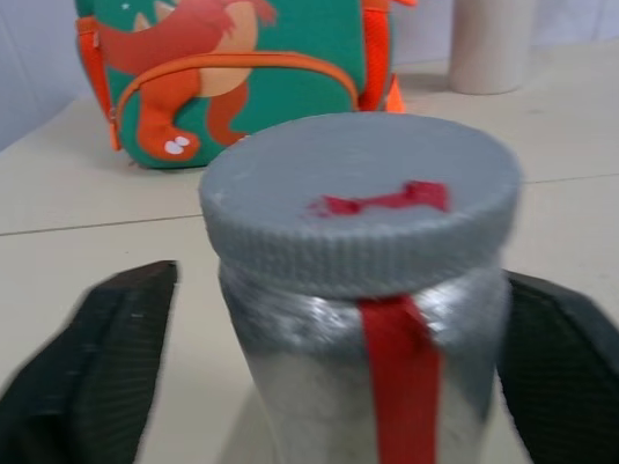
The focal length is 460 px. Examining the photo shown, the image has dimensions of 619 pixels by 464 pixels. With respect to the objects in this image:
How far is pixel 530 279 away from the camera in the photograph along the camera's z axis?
3.31 inches

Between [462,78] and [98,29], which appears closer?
[98,29]

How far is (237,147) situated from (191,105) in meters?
0.28

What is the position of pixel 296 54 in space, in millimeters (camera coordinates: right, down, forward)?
(-10, -129, 337)

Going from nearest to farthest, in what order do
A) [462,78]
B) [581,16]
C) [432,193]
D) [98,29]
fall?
[432,193] < [98,29] < [462,78] < [581,16]

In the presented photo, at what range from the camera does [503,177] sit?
2.58 inches

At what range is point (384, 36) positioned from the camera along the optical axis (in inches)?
13.92

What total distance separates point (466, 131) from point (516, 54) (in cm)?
44.6

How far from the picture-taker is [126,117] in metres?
0.34

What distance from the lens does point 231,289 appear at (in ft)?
0.22

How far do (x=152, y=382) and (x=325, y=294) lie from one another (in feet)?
0.13

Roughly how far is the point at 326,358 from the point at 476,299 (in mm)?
22

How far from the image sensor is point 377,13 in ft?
1.13

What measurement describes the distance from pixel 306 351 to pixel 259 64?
0.31 meters

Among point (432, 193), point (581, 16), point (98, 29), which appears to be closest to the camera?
point (432, 193)

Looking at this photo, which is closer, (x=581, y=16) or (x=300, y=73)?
(x=300, y=73)

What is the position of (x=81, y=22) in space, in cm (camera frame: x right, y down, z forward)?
(-16.6, -15.3, 33.0)

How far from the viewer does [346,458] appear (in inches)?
2.81

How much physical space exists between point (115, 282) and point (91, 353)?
19mm

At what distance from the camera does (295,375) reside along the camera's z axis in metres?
0.07

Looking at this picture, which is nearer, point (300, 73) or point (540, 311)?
point (540, 311)

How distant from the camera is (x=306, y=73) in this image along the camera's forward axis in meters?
0.34

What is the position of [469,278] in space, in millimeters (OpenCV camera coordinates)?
(22, 6, 63)
